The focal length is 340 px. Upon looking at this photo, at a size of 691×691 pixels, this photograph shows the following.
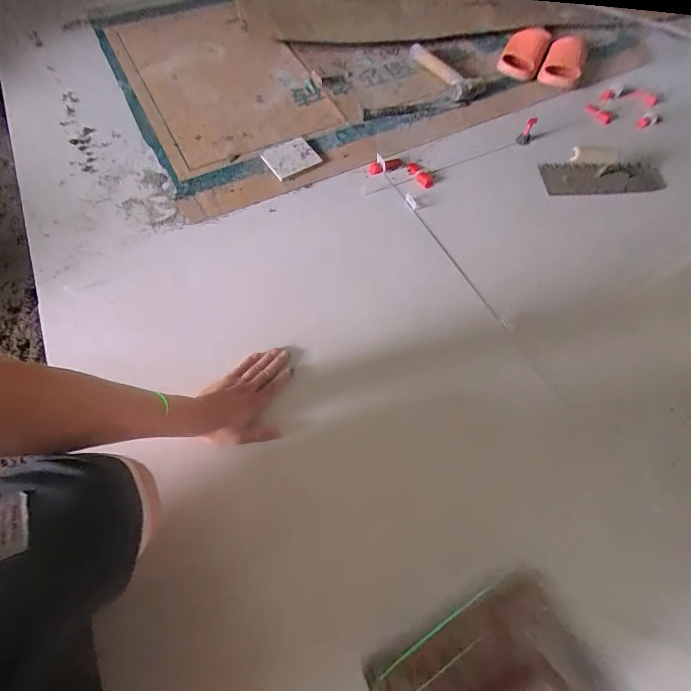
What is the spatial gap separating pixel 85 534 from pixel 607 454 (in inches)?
26.99

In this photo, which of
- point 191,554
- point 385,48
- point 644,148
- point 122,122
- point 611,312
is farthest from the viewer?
point 385,48

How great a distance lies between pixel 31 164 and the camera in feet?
2.625

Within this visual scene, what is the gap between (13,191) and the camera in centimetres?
77.5

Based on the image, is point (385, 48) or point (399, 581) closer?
point (399, 581)

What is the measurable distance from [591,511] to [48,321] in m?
0.967

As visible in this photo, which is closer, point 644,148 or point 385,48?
point 644,148

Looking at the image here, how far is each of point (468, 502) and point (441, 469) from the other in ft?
0.219

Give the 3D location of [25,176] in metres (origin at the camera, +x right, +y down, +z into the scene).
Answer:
(-0.733, -0.386, 0.782)

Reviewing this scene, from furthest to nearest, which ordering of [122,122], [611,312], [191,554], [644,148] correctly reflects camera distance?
[644,148] > [122,122] > [611,312] > [191,554]

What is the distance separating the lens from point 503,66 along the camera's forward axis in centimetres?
107.9

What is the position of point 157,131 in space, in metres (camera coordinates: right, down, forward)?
(-0.445, -0.509, 0.811)

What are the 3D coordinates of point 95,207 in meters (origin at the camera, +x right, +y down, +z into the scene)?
(-0.514, -0.284, 0.703)

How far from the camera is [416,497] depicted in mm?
559

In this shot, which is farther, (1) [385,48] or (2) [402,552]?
(1) [385,48]

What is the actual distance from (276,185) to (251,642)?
2.719 feet

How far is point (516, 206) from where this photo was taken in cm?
79.6

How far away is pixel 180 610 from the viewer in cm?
48.9

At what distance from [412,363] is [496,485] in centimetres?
23.5

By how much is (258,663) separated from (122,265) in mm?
715

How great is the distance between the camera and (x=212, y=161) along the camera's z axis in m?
0.720

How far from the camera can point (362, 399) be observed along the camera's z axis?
0.550 m

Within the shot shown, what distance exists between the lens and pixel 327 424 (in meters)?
0.541
